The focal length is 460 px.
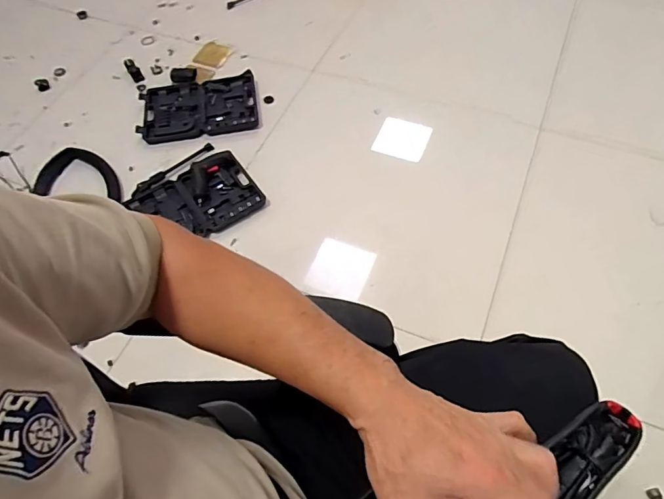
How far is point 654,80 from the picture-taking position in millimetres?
1524

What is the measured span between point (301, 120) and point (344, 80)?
252 millimetres

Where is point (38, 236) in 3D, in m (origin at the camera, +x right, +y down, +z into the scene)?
(-0.175, -0.008, 0.272)

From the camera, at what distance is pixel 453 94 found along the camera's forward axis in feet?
4.87

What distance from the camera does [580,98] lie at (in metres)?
1.52

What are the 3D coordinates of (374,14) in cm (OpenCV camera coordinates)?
(16.6, -90.7, 175.6)

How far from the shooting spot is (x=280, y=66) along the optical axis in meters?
1.66

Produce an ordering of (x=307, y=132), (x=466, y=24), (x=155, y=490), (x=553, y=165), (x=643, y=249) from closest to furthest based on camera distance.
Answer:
(x=155, y=490), (x=643, y=249), (x=553, y=165), (x=307, y=132), (x=466, y=24)

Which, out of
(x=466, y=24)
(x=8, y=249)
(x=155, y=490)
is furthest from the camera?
(x=466, y=24)

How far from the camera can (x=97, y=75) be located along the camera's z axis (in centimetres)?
158.9

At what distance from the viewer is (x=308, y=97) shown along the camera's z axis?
156.2 cm

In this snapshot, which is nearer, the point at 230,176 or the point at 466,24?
the point at 230,176

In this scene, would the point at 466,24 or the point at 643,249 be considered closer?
the point at 643,249

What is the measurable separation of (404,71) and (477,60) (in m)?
0.25

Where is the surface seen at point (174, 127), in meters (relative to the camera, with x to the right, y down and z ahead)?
(-0.508, -0.394, 1.472)

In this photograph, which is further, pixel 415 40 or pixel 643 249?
pixel 415 40

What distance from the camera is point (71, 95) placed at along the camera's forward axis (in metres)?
1.54

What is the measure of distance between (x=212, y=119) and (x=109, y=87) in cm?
42.2

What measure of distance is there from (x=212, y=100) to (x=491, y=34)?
1030 mm

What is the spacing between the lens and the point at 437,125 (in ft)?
4.85

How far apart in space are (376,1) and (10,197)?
1.84 metres

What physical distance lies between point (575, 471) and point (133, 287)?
0.36m

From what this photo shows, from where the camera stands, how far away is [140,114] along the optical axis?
1499 millimetres
